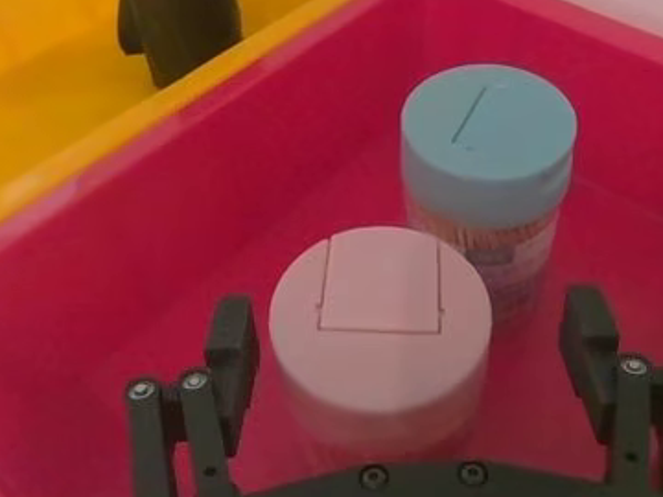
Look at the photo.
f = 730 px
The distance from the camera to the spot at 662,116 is 24.0 centimetres.
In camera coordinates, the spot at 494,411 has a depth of 23.1 centimetres.
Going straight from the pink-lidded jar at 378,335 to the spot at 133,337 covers 12.8 centimetres.
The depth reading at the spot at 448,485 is 11.7 centimetres.
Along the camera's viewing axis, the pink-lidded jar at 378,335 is 15.5 centimetres out.
